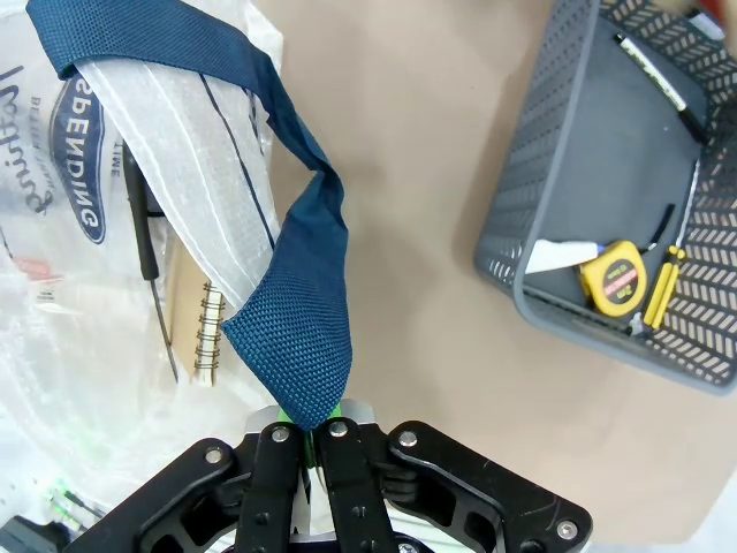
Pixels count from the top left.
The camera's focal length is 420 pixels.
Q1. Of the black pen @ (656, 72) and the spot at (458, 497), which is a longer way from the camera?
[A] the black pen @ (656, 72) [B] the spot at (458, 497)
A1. [A]

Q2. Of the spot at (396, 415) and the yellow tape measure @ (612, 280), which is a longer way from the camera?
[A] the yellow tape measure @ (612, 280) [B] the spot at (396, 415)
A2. [B]

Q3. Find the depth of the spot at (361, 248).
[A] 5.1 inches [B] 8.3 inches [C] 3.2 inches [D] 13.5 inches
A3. [D]

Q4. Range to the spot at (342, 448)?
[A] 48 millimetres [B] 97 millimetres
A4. [B]

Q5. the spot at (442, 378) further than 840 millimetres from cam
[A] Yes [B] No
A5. [B]

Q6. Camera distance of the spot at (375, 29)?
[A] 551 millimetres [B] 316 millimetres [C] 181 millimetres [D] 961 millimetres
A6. [B]

